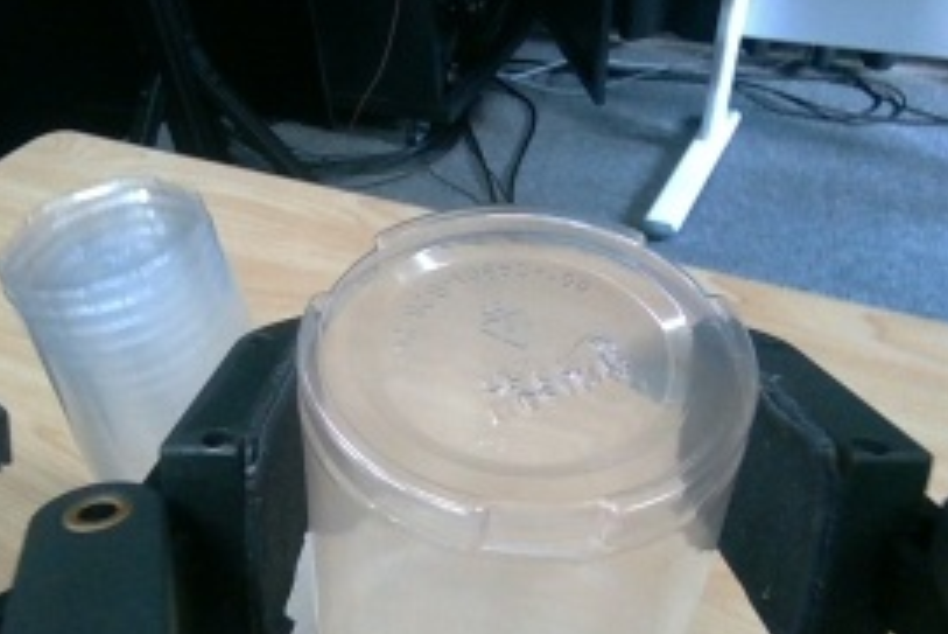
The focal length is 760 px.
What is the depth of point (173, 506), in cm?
7.3
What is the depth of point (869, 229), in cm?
140.7
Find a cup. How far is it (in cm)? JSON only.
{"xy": [526, 366], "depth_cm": 8.7}
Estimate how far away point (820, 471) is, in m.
0.07
